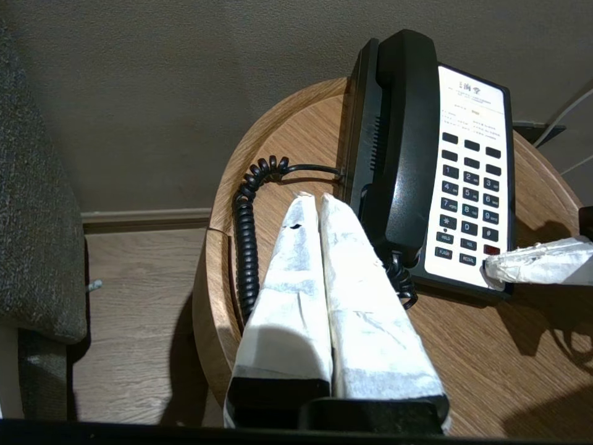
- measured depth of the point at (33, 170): 42.7 cm
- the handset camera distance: 30.3 cm
